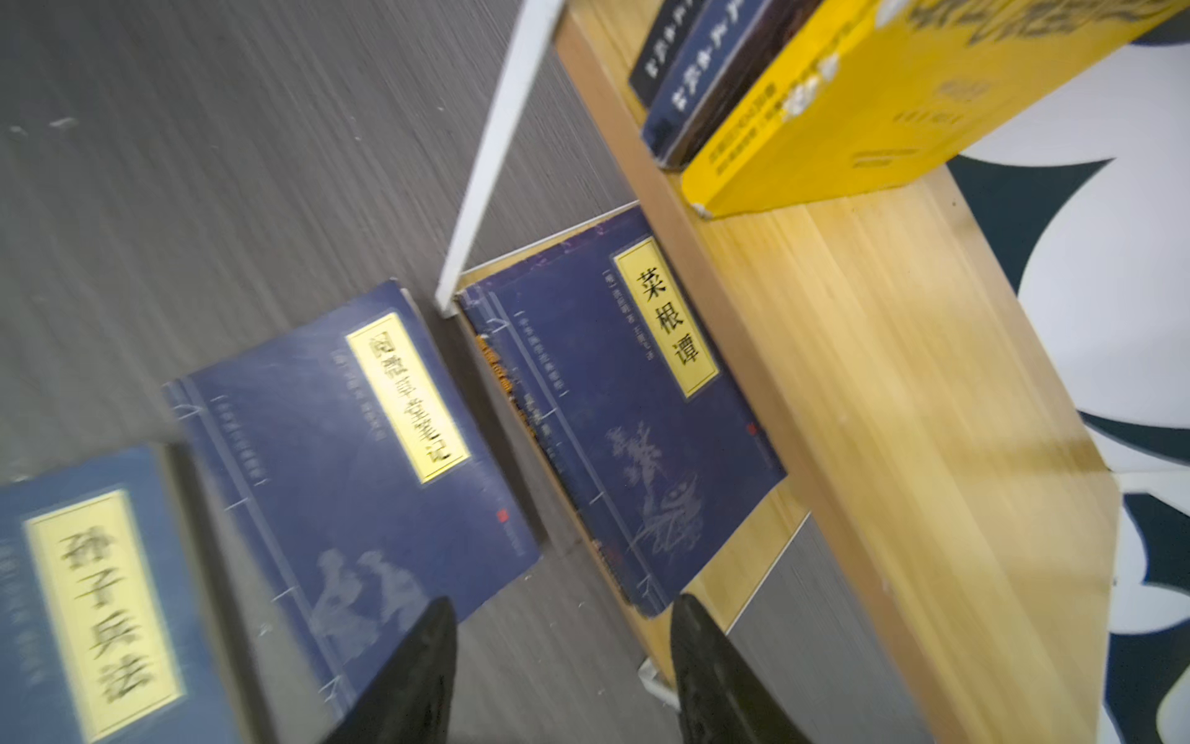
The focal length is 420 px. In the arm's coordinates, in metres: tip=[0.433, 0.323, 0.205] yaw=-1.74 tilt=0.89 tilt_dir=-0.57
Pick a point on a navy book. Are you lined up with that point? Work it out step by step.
Navy book: at (634, 413)
Where the gripper would land if lowered straight down: (432, 561)
Gap right in the image ≈ 0.091 m
Gap up in the image ≈ 0.075 m
Image right, in the arm's axes = (cos(yaw), sin(yaw)) = (cos(-1.74), sin(-1.74)) = (-0.168, -0.986)
Image up, in the arm's axes = (-sin(yaw), cos(yaw)) = (0.986, -0.168)
Move = gap right · image right + gap up · image up = 0.091 · (-0.168, -0.986) + 0.075 · (0.986, -0.168) = (0.059, -0.102) m
Target = tip + move = (0.433, 0.323) + (0.059, -0.102) = (0.492, 0.221) m
Distance to move = √(0.059² + (-0.102)²) = 0.118 m
Lined up (within 0.02 m)? 0.118 ≥ 0.02, so no
